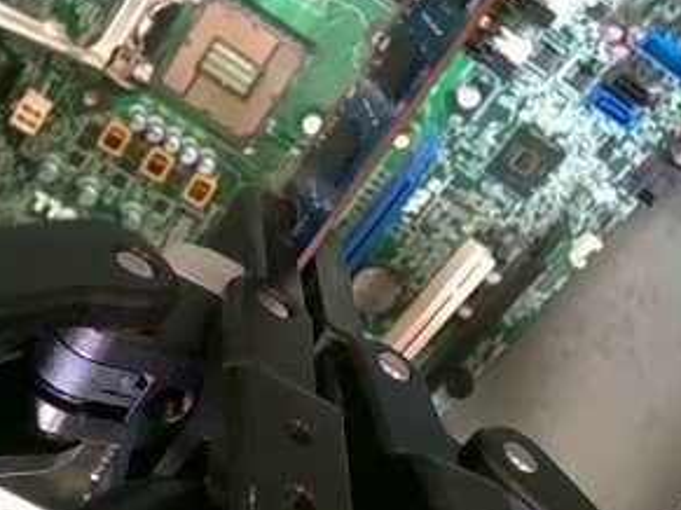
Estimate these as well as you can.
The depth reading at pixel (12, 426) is 0.10 m.
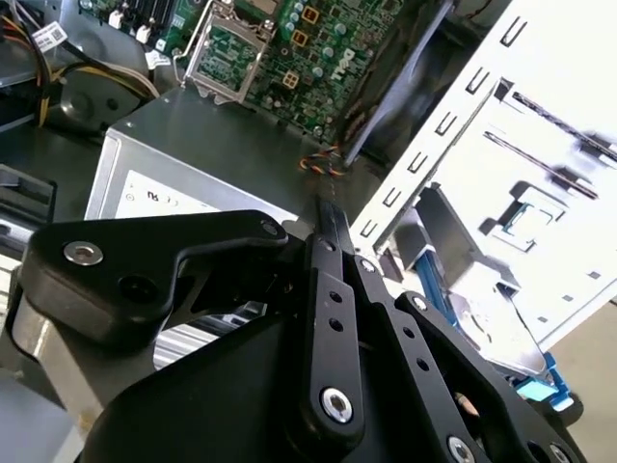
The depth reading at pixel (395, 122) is 0.20 m.
